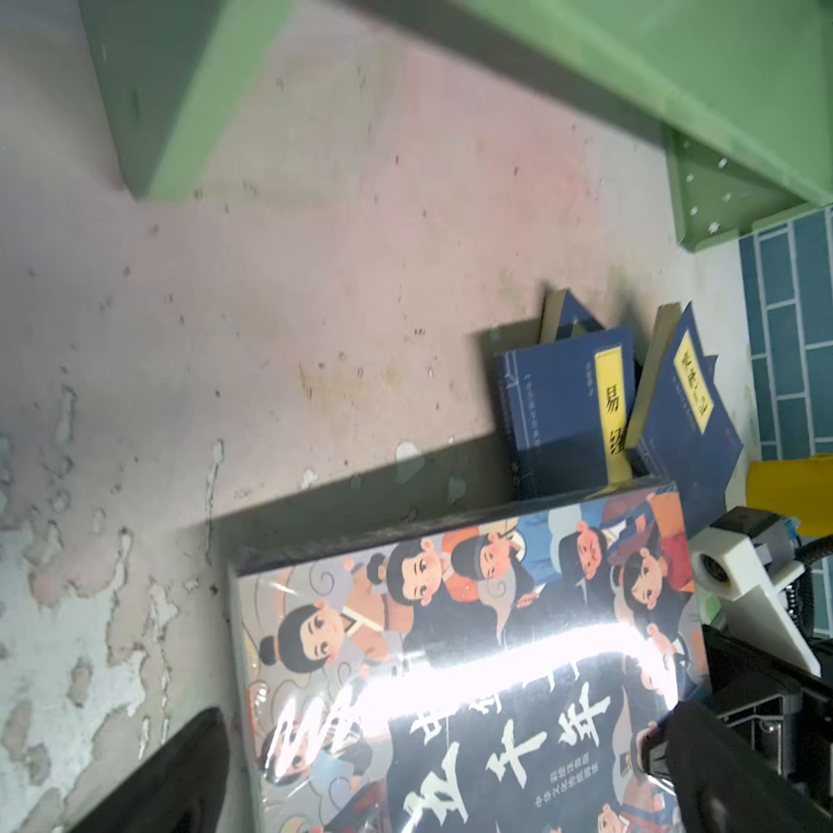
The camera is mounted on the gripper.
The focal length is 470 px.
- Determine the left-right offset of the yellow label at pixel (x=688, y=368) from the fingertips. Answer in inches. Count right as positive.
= 8.0
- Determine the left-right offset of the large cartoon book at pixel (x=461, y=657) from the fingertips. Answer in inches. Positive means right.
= 0.3
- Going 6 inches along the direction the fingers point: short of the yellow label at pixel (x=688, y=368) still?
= yep
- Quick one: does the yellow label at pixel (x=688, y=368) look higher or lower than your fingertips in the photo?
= higher
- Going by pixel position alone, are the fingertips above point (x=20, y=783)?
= yep
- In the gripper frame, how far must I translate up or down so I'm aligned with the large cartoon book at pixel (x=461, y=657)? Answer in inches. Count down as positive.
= 2.8
